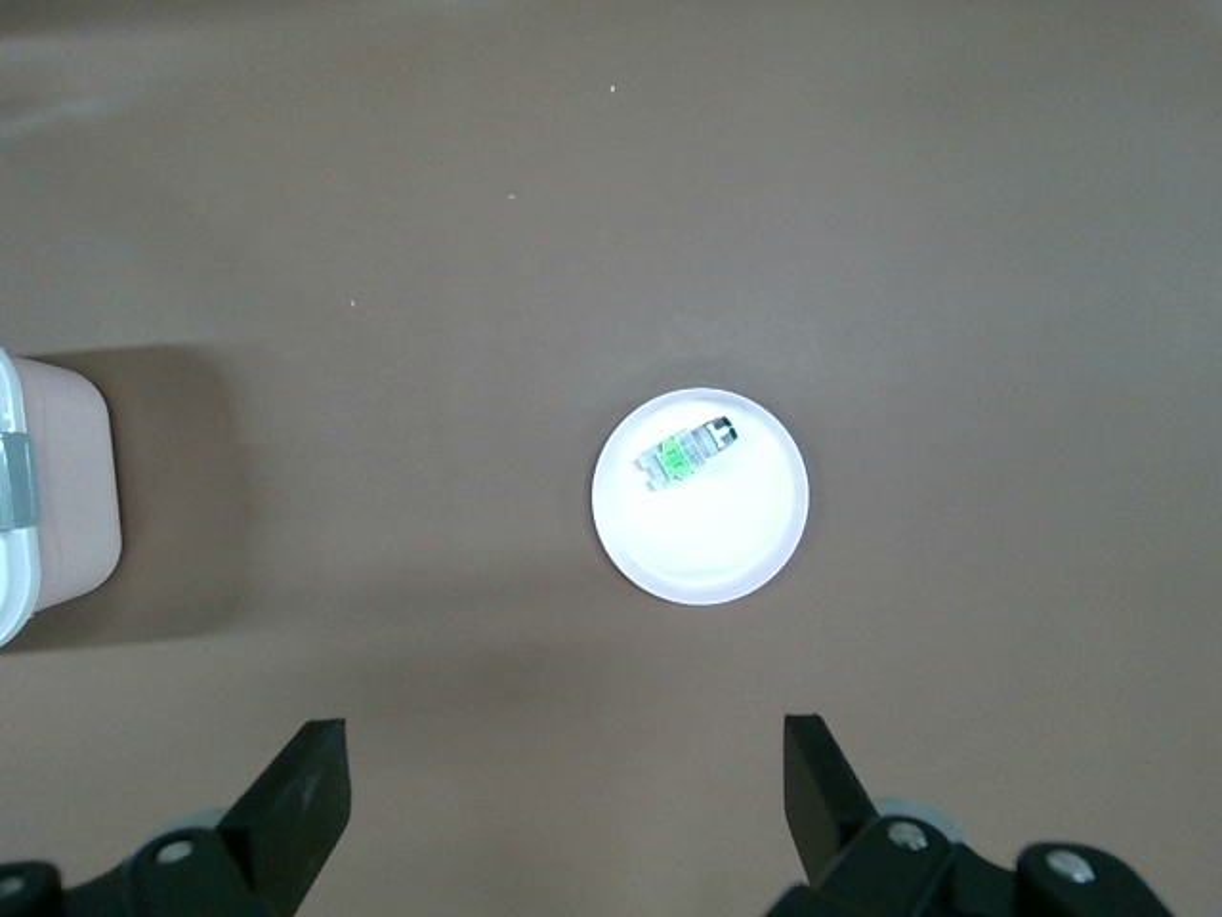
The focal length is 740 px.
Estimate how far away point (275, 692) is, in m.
0.65
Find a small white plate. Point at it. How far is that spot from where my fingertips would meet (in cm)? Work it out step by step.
Where the fingertips would meet: at (566, 730), depth ~ 16.4 cm
Small white plate: at (707, 539), depth ~ 64.2 cm
Forward = object depth - fingertip depth = 64.2 - 16.4 = 47.8 cm
Right of the fingertips ~ 9.1 cm
Down from the fingertips ~ 0.8 cm
Straight-line distance = sqrt(forward**2 + right**2 + down**2) = sqrt(47.8**2 + 9.1**2 + 0.8**2) = 48.7 cm
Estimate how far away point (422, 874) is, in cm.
65.1
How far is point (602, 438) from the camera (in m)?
0.65
